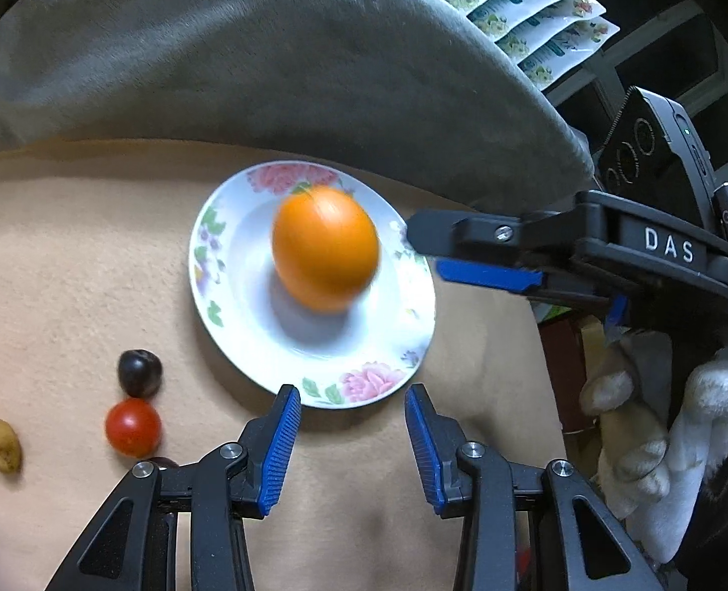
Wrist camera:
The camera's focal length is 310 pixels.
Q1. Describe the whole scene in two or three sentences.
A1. An orange fruit sits on a white plate with a flower pattern, on a brown surface with a few small round items to the left. Black gripper fingers with blue pads come up from the bottom edge, and another black gripper device reaches in from the right. Grey material lies across the top of the view.

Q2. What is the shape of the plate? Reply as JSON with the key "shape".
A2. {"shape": "round"}

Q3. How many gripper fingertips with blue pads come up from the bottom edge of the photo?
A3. Two fingertips

Q4. What's the distance from my viewpoint to the dark plum located at (139, 373)? Say it as you would aloud.
A4. One hundred seventeen millimetres.

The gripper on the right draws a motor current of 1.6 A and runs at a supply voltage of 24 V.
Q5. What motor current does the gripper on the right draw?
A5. 1.6 A

